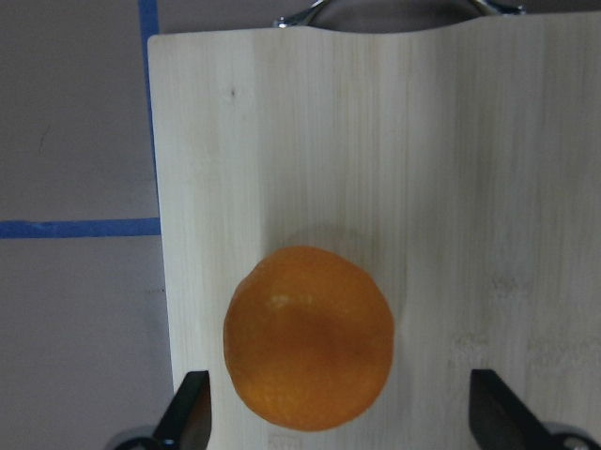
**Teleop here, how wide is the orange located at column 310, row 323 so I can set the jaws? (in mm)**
approx. 68 millimeters

